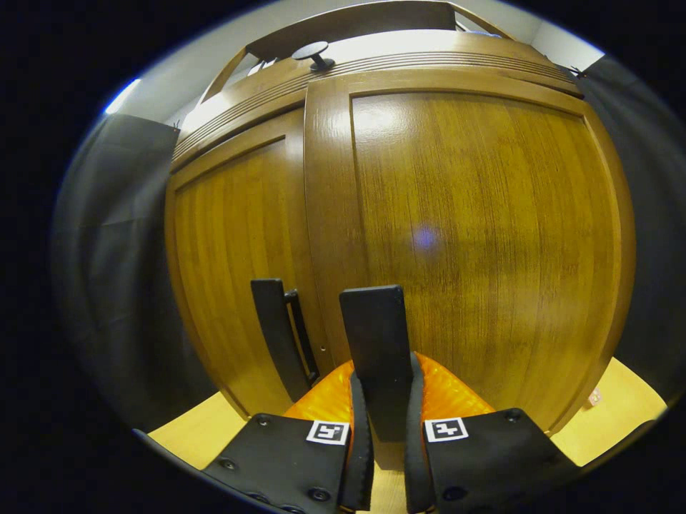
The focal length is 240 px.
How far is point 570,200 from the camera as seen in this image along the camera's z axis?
0.104 m

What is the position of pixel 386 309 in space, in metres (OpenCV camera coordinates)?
(0.021, 0.029, 0.105)

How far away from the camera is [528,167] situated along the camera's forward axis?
0.115m

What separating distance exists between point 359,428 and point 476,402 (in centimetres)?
5.3

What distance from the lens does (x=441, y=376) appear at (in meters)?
0.097

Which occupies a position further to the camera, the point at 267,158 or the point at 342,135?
the point at 267,158

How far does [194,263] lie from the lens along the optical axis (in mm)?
245

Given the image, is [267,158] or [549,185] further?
[267,158]

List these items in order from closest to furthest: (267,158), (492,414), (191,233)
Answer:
(492,414)
(267,158)
(191,233)

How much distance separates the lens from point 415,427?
0.060 metres

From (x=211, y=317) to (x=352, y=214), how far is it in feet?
0.768

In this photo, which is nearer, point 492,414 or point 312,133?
point 492,414

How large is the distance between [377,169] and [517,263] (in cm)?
12.8

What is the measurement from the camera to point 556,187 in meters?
0.108

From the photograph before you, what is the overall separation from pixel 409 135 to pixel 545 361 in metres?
0.255

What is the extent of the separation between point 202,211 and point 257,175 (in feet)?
0.308

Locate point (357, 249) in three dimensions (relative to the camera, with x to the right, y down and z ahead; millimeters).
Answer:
(10, -6, 153)

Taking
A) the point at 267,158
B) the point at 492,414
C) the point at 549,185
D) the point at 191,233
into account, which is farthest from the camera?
the point at 191,233

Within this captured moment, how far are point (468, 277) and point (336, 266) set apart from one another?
9.4 cm

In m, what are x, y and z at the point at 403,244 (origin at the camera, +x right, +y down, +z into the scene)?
(0.041, -0.010, 0.153)

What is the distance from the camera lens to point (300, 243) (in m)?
0.181

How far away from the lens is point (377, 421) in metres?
0.103

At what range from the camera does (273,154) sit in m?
0.191
